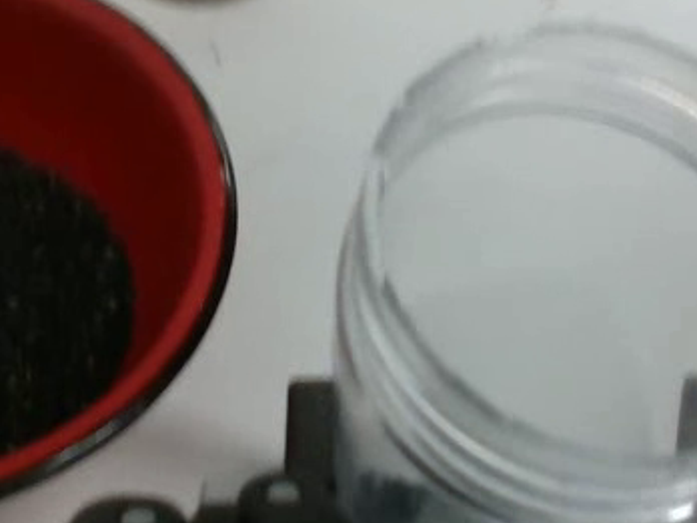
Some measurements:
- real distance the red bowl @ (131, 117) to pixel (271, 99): 7.7 cm
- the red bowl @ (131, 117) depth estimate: 31.2 cm
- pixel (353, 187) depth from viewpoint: 36.7 cm
